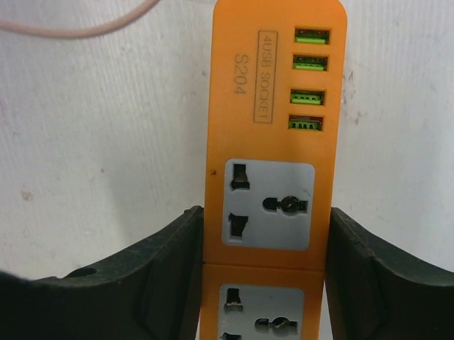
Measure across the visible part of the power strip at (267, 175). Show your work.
True span ≈ 4.6 cm
Edges: (207, 173), (333, 179)
Apparent span = √((333 − 207)² + (179 − 173)²) = 126 px
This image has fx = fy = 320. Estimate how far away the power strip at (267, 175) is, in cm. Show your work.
Distance = focal length × true span / apparent span = 320 × 4.6 / 126 = 11.7 cm
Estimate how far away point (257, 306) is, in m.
0.12
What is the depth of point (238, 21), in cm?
10.9
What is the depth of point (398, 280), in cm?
6.1
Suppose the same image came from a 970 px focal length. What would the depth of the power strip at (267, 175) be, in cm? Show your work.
Distance = focal length × true span / apparent span = 970 × 4.6 / 126 = 35.4 cm
